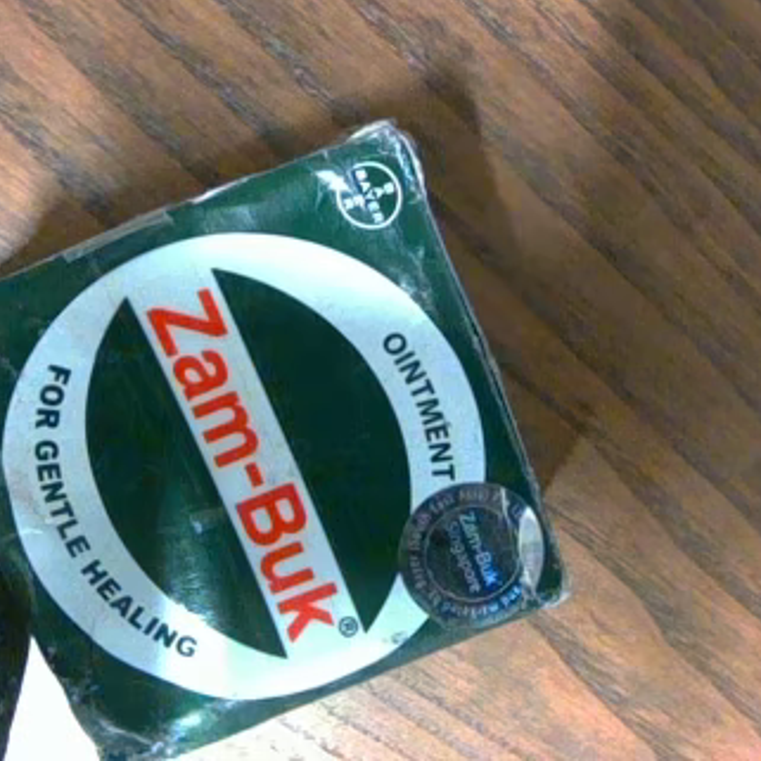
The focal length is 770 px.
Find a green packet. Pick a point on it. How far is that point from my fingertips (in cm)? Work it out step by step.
Where the fingertips would meet: pixel (399, 613), depth ≈ 9.5 cm
Green packet: pixel (209, 401), depth ≈ 8.7 cm
Forward = object depth - fingertip depth = 8.7 - 9.5 = -0.8 cm
Right of the fingertips ≈ -2.1 cm
Down from the fingertips ≈ -2.7 cm
Total distance = √(forward² + right² + down²) = √((-0.8)² + (-2.1)² + (-2.7)²) = 3.5 cm
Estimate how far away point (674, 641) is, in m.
0.125
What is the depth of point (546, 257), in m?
0.114
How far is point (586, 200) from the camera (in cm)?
11.3
